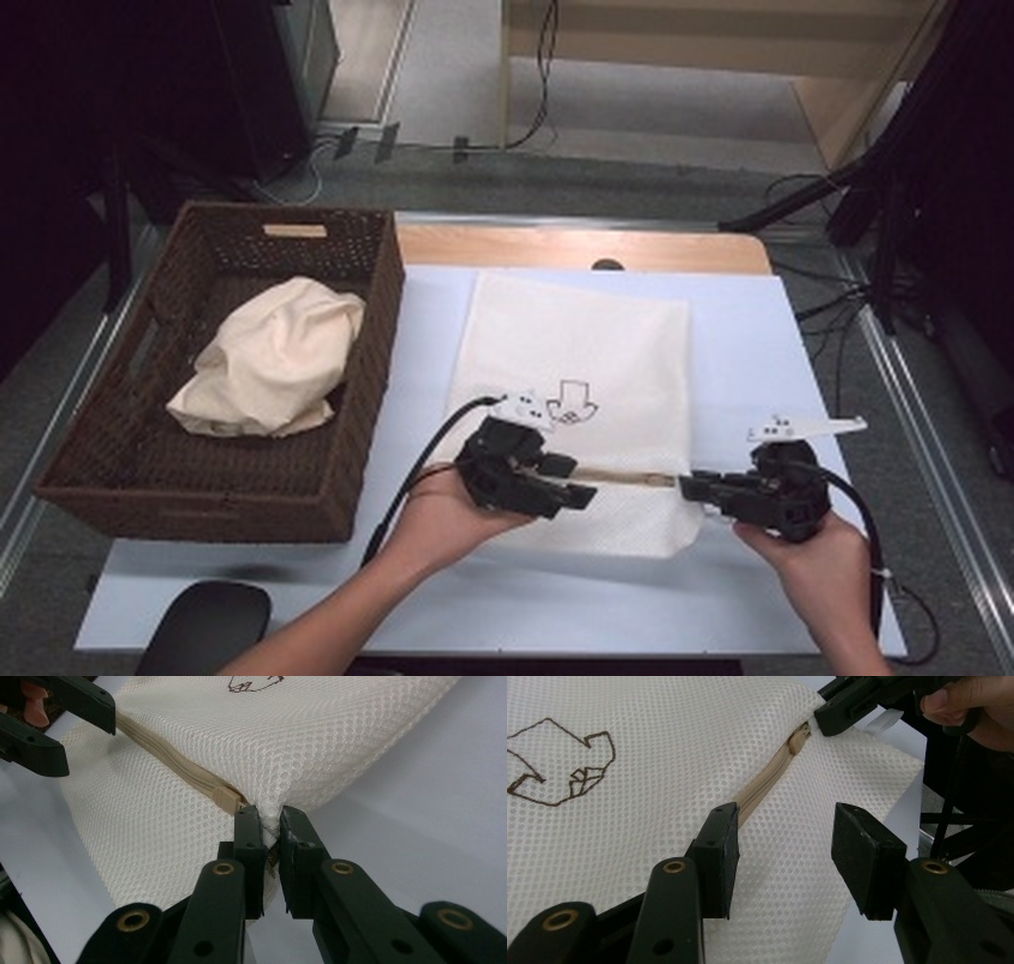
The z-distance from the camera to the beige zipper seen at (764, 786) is 15.7cm.
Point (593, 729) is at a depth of 17.7cm.
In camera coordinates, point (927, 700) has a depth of 17.2cm.
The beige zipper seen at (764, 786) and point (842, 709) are 7.3cm apart.
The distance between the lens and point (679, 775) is 16.9cm.
